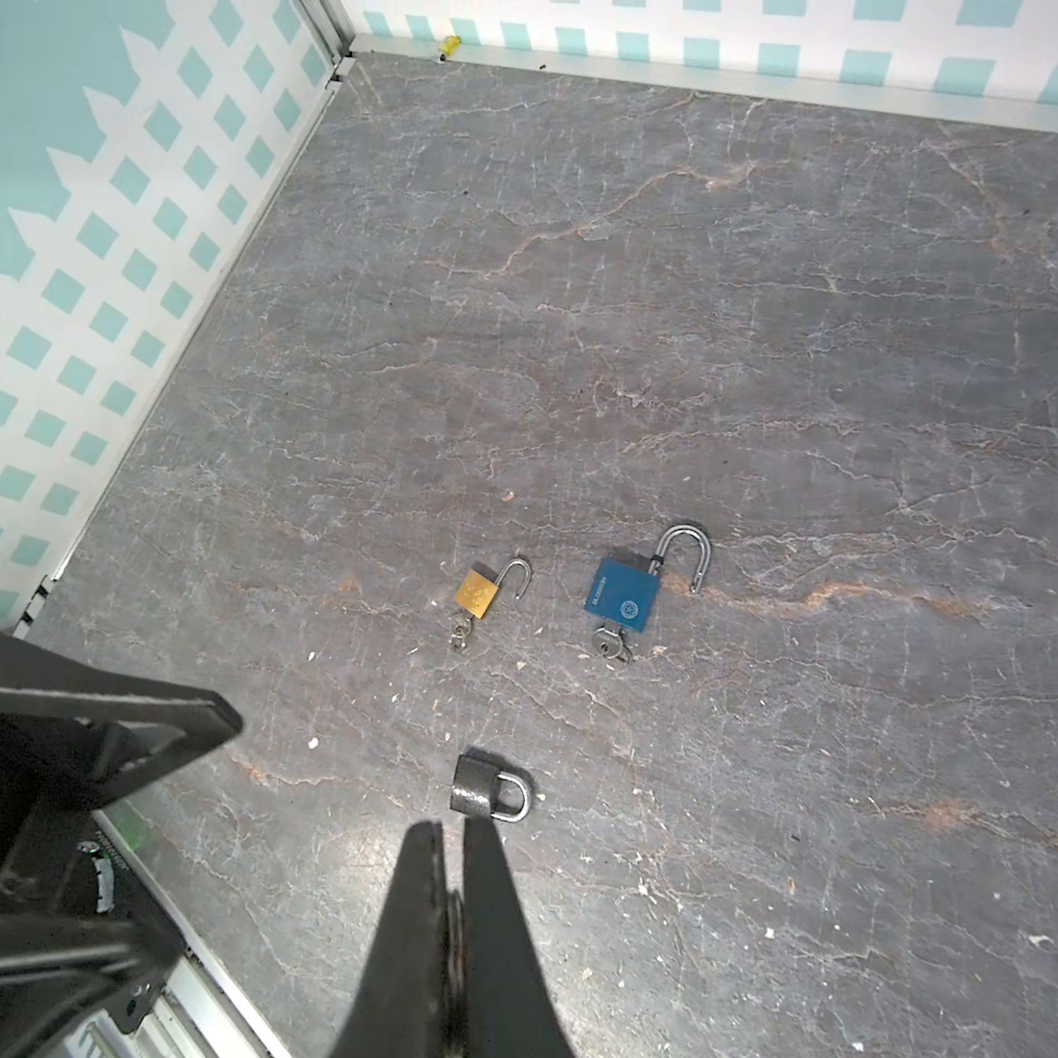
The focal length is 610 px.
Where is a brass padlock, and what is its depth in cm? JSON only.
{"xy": [478, 590], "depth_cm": 42.2}
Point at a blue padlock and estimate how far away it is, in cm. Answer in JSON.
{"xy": [623, 590], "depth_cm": 38.1}
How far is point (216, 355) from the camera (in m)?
0.60
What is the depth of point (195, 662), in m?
0.51
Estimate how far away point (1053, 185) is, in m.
0.36
